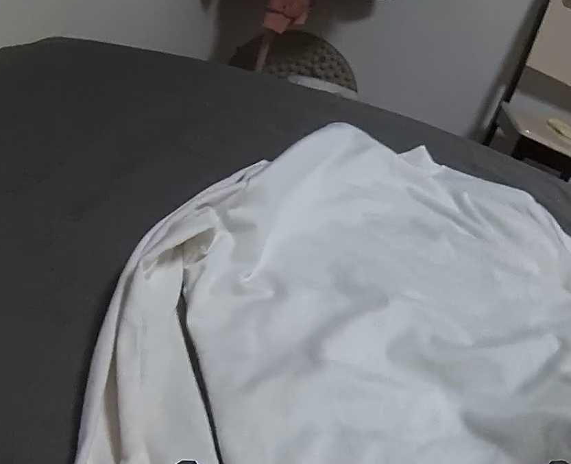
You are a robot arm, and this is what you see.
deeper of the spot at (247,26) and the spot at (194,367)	The spot at (247,26).
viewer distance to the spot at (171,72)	67.3 cm.
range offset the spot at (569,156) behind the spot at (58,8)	68.6 cm.
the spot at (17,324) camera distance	24.4 cm.
